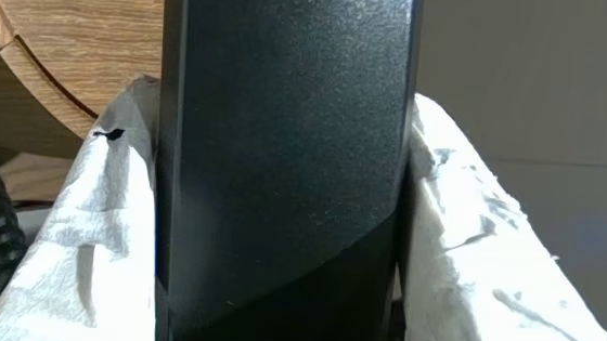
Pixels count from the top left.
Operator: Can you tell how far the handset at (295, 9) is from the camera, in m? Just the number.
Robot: 0.085
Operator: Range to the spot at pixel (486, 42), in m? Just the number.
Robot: 1.039
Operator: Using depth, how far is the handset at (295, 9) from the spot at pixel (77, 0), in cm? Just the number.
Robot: 36.3
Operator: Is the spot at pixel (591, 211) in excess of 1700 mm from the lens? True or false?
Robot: False
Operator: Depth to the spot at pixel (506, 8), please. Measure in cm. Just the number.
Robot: 101.6
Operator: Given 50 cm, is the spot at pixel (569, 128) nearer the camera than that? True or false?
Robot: False
